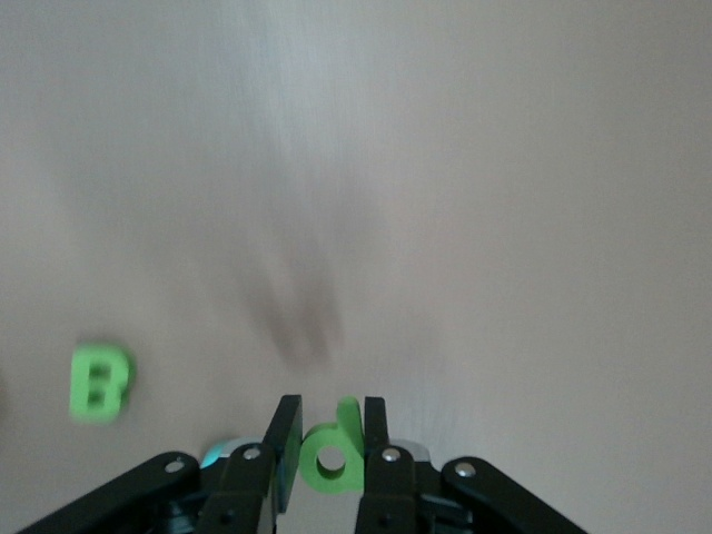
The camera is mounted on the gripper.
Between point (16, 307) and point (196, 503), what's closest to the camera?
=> point (196, 503)
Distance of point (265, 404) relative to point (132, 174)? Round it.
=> 12 centimetres
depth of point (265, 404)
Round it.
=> 21 centimetres
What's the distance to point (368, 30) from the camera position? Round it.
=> 20 centimetres
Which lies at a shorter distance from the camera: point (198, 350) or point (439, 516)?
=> point (439, 516)
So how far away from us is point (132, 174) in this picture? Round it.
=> 19 centimetres
